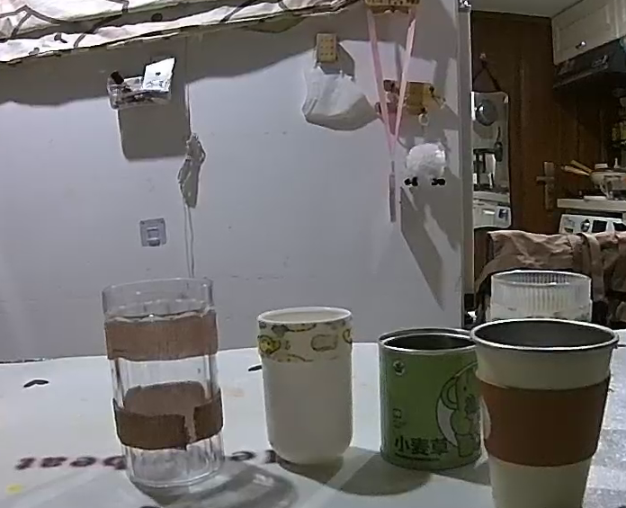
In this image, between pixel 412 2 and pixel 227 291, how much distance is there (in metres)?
0.723

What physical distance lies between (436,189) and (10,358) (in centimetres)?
100.8

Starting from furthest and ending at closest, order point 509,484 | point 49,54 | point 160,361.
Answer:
point 49,54 > point 160,361 > point 509,484

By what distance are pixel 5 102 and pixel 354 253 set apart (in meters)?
0.847

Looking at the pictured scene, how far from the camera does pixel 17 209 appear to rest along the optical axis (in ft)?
4.515

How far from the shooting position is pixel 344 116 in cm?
138.6

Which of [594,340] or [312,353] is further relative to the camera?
[312,353]

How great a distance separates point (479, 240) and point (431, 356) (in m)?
1.143

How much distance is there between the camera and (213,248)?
1403 mm

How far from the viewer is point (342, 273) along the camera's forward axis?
141.1 centimetres

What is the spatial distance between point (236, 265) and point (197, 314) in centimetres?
98.6

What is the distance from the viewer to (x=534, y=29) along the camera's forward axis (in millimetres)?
3462

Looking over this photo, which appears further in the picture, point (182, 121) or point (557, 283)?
point (182, 121)

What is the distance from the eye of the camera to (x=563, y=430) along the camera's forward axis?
324 mm

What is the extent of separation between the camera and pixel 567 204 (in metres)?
3.293

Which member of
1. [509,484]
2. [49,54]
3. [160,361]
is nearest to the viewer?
[509,484]

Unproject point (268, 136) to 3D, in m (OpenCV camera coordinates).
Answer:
(-0.095, -0.246, 1.387)

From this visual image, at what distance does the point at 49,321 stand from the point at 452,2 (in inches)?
43.67

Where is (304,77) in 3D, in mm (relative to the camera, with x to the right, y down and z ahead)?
(-24, -371, 1378)

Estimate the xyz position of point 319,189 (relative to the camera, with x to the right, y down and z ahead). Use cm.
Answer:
(1.3, -13.5, 139.9)

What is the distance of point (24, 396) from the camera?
63.8cm

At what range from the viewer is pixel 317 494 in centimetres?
39.6

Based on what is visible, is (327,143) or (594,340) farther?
(327,143)
